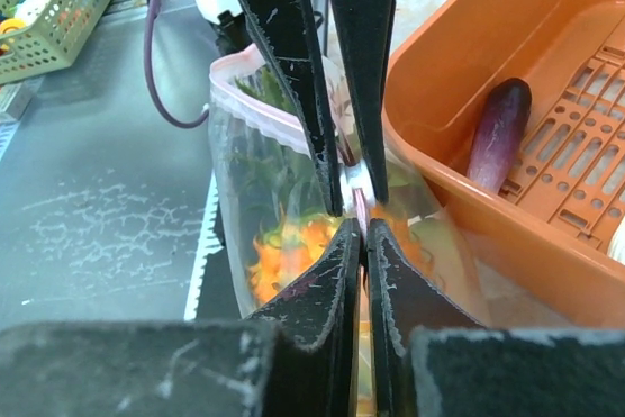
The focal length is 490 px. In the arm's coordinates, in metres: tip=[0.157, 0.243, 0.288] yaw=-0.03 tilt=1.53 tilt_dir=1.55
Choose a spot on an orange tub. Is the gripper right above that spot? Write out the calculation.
Orange tub: pixel (599, 278)
Spot straight below the gripper: (366, 230)
Offset right in the picture ≈ 0.093 m
Offset up in the picture ≈ 0.028 m (measured parallel to the ground, though from here the point appears below the landing spot)
Picture right, in the arm's axes = (cos(yaw), sin(yaw)) = (cos(-0.03), sin(-0.03)) = (1.000, -0.030)
Picture up, in the arm's axes = (-sin(yaw), cos(yaw)) = (0.030, 1.000)
Move = offset right × picture right + offset up × picture up = 0.093 × (1.000, -0.030) + 0.028 × (0.030, 1.000) = (0.094, 0.025) m
Target = tip + move = (0.157, 0.243) + (0.094, 0.025) = (0.251, 0.268) m
Length of the move = √(0.094² + 0.025²) = 0.097 m
Lined up (within 0.02 m)? 0.097 ≥ 0.02, so no
